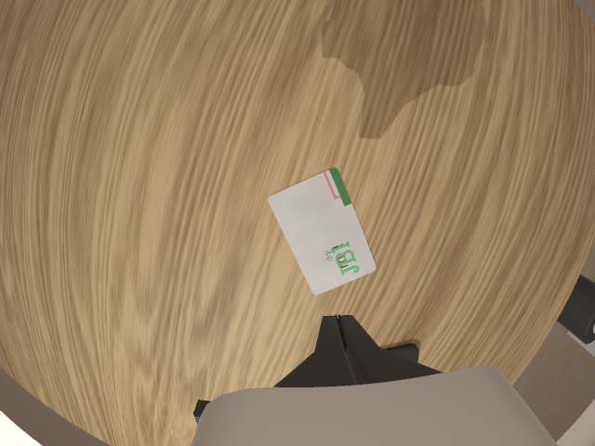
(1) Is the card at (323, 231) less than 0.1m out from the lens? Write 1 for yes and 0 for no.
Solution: 0
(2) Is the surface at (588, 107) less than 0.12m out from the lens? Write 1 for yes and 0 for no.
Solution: 0
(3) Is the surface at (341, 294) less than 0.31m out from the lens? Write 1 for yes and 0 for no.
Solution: 1
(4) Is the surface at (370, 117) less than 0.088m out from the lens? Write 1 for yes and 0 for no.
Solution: 0
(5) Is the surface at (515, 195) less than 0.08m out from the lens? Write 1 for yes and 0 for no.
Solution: 0
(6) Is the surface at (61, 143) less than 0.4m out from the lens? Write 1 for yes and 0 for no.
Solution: 1
